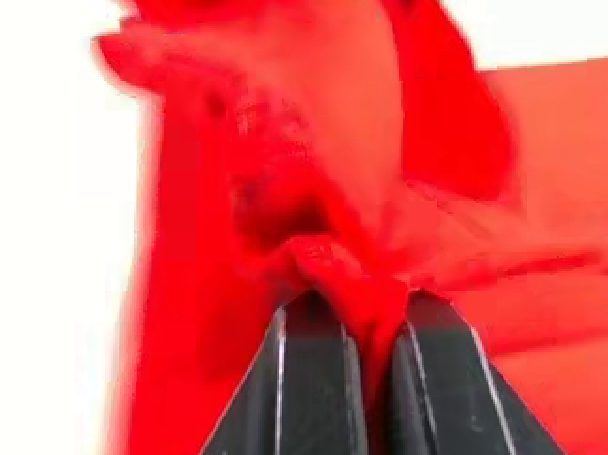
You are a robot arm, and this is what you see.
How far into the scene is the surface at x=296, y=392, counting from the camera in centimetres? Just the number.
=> 6.9
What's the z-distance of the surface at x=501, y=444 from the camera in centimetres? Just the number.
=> 6.5
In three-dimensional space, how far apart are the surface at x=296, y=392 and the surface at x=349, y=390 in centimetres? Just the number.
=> 0.5
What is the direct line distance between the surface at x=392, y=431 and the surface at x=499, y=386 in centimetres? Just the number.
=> 1.1
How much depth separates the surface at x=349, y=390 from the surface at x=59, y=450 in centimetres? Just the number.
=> 13.6
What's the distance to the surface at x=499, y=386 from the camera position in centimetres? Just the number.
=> 7.1
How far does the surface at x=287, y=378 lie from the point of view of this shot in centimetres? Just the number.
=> 7.1
